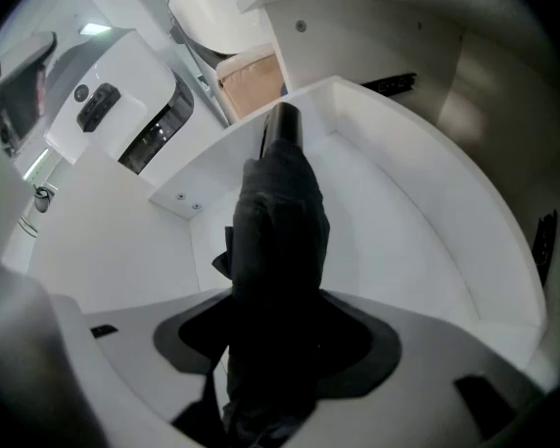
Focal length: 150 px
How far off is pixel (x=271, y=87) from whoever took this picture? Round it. 21 centimetres, roughly.
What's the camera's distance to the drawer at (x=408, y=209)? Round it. 14 centimetres from the camera.
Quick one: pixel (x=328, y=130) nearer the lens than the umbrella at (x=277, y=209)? no
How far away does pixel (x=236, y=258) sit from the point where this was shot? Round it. Roughly 9 centimetres from the viewpoint.
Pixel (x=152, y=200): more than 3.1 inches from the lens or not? yes
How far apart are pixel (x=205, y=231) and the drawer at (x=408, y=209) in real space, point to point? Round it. 27 centimetres or so.
